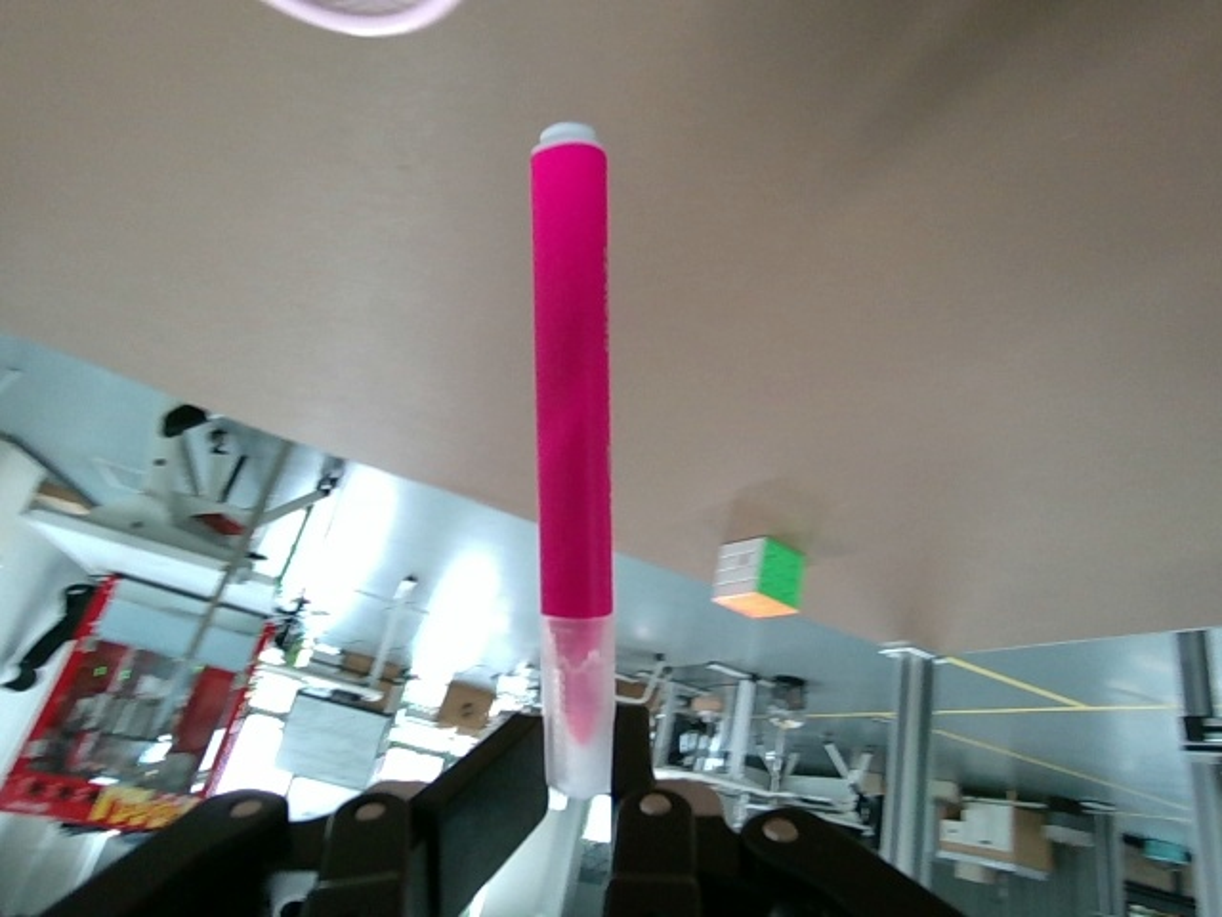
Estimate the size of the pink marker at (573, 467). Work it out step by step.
Physical span ≈ 12.8 cm
Edges: (568, 124), (579, 797)
Span in the image = √((579 − 568)² + (797 − 124)²) = 673 px
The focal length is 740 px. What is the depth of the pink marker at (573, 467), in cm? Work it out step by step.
Depth = focal length × physical span ÷ span in the image = 740 × 12.8 ÷ 673 = 14.1 cm
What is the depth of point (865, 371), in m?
0.434
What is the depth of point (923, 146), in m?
0.291
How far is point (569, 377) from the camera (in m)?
0.138
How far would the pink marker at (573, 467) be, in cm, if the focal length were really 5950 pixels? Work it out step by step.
Depth = focal length × physical span ÷ span in the image = 5950 × 12.8 ÷ 673 = 113.2 cm
